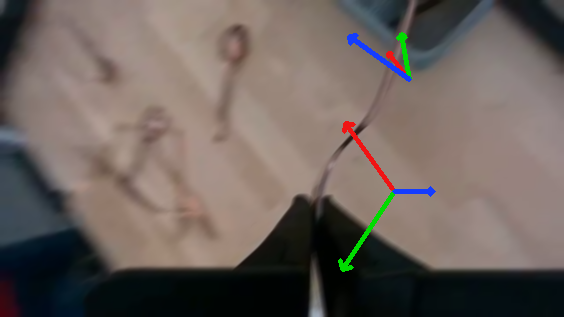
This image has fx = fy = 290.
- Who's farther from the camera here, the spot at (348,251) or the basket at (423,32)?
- the basket at (423,32)
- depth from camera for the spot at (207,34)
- Around 15.8 inches.
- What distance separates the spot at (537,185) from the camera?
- About 11.0 inches.
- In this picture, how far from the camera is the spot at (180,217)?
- The camera is 18.8 inches from the spot at (180,217).
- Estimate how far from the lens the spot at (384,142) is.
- About 13.0 inches from the camera.
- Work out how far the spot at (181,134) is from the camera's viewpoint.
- The spot at (181,134) sits about 17.7 inches away.
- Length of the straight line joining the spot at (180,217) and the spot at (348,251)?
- roughly 18.1 inches
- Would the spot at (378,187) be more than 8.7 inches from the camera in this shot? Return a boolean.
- true
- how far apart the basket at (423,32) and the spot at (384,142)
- That's roughly 4.8 inches.
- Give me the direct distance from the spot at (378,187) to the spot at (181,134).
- approx 12.0 inches
